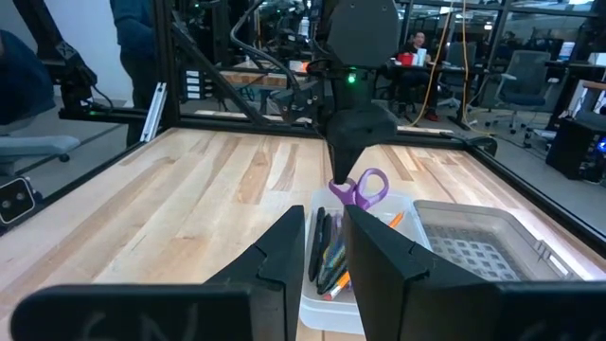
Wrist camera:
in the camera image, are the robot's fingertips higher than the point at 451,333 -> Yep.
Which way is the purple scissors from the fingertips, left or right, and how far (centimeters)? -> 5.0 cm to the right.
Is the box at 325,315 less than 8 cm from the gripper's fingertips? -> Nope.
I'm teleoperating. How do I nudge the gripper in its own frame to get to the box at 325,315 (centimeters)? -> 0.7 cm to the right / 14.3 cm down / 9.8 cm forward.
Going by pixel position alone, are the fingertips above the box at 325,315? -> Yep.
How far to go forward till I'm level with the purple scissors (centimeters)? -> 25.0 cm.
